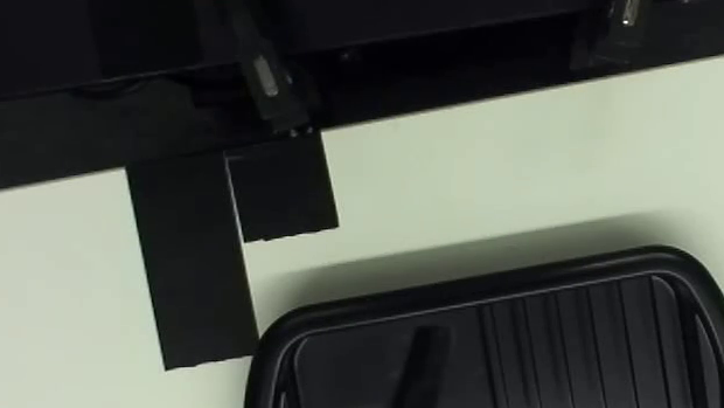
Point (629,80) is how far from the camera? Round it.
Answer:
45 centimetres
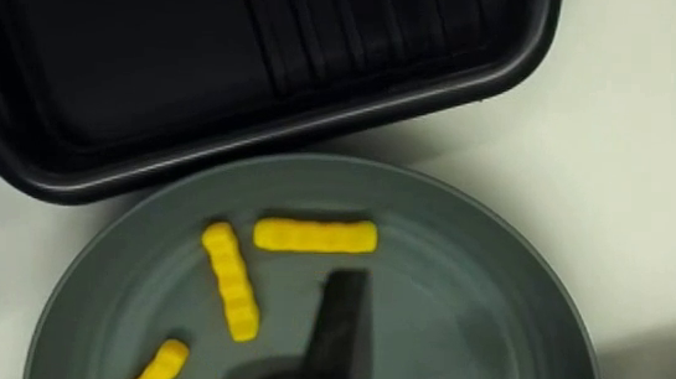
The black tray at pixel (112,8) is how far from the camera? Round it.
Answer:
40 centimetres
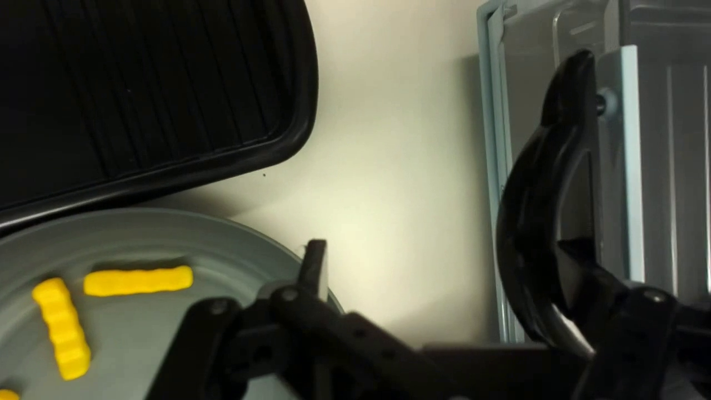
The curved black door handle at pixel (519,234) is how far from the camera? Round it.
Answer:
15 centimetres
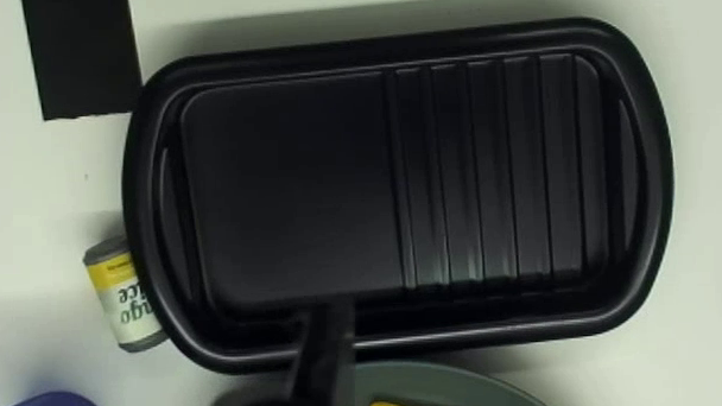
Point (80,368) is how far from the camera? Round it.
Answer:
47 centimetres
